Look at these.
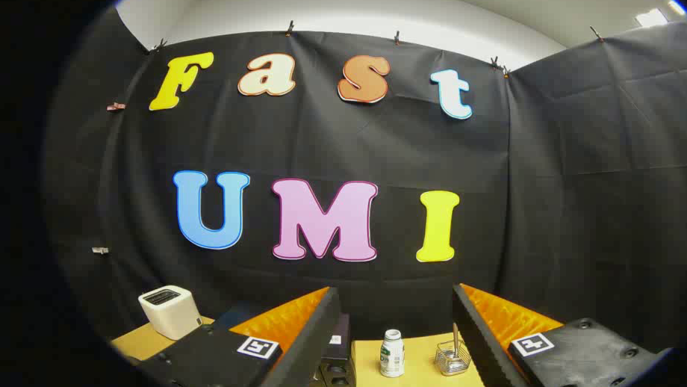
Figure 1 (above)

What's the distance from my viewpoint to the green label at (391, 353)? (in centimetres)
It's 44.5 centimeters away.

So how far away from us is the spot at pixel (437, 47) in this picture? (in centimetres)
It's about 100.3 centimeters away.

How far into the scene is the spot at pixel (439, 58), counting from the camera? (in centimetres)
93.8 centimeters.

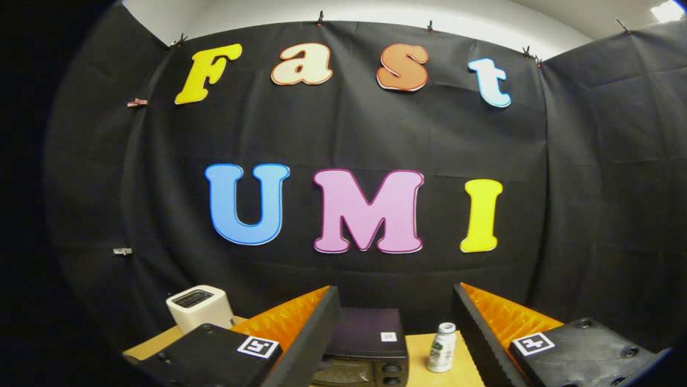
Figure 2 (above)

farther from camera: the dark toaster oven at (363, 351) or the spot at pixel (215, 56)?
Looks like the spot at pixel (215, 56).

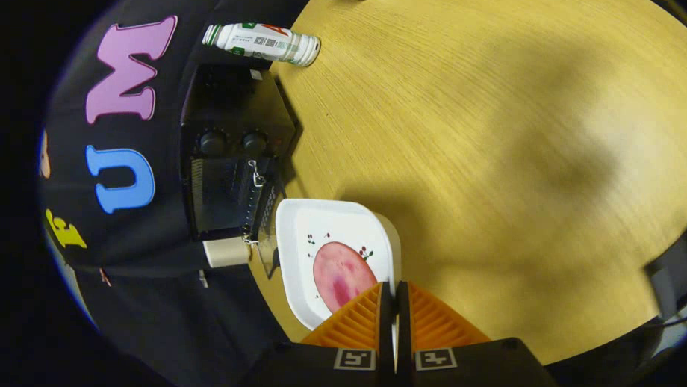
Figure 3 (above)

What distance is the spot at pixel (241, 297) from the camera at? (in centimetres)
Close to 95.9 centimeters.

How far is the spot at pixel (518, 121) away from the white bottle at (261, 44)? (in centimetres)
~35.0 centimeters

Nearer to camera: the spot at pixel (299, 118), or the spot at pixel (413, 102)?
That would be the spot at pixel (413, 102).

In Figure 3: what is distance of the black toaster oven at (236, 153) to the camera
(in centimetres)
That's 34.0 centimeters.

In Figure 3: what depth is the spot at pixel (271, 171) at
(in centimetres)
41.1 centimeters from the camera.

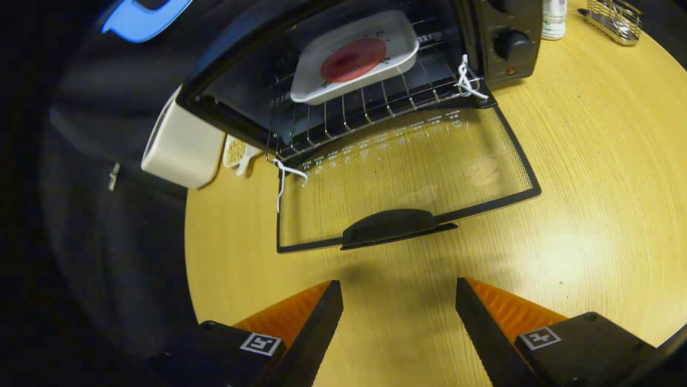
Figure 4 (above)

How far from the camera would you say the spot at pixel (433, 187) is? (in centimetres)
23.7 centimeters, roughly.

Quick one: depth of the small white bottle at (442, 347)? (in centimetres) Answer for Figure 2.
Roughly 41.8 centimeters.

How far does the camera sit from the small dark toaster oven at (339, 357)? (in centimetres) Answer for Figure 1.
Depth: 39.0 centimeters.

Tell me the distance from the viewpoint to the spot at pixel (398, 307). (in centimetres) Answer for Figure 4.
Maybe 23.0 centimeters.

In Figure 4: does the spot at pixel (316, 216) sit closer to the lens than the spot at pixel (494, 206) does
no

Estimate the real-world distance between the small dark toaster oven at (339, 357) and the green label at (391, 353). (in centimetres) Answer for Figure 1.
Somewhere around 13.8 centimeters.

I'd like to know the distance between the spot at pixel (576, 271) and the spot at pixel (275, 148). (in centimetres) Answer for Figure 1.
Best guess: 122.4 centimeters.

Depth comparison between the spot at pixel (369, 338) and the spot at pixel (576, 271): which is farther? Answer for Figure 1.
The spot at pixel (369, 338) is farther.

